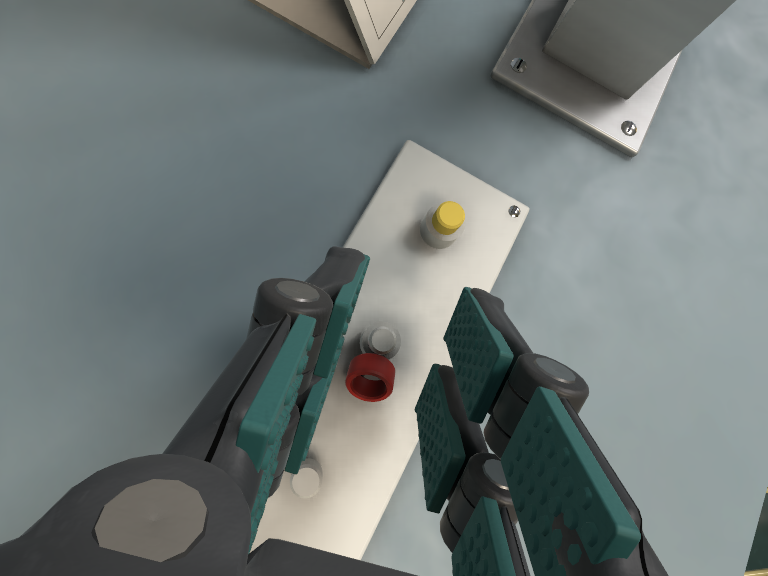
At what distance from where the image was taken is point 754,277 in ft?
0.73

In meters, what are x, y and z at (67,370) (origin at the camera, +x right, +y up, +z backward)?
(-0.130, -0.034, -0.171)

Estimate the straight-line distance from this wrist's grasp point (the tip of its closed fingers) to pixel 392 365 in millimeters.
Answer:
42

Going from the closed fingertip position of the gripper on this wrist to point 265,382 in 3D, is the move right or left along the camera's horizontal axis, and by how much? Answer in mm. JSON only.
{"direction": "left", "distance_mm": 19}

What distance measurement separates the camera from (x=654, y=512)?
19.1 centimetres

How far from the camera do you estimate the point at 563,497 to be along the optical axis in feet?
0.21

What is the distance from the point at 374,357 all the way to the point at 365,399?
0.062 ft

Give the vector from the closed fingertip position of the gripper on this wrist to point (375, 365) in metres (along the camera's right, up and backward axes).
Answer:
(-0.006, -0.007, -0.034)

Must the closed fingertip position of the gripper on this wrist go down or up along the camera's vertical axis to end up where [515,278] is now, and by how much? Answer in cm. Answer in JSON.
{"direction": "up", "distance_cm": 2.7}

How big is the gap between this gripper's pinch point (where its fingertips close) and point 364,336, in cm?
4.4

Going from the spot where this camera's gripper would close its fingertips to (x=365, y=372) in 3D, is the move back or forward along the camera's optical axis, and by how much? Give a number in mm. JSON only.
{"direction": "forward", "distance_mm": 32}

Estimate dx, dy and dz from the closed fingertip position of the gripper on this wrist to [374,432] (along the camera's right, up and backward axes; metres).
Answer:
(-0.007, -0.038, -0.047)

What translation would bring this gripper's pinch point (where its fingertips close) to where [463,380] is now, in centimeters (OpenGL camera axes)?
(1.9, -0.2, 1.5)

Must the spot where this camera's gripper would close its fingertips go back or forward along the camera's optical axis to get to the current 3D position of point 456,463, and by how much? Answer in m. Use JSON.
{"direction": "back", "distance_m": 0.023}

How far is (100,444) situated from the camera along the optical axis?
16.8 cm

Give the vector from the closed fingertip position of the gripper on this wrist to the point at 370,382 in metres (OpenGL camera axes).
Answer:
(-0.008, -0.017, -0.048)

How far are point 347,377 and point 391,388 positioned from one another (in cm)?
1.8

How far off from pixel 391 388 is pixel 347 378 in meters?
0.02

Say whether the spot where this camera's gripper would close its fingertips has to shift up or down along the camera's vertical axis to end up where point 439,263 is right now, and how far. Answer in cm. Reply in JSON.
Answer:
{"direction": "up", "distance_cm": 3.4}

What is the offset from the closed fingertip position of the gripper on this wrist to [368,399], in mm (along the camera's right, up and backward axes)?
(-9, -23, -42)
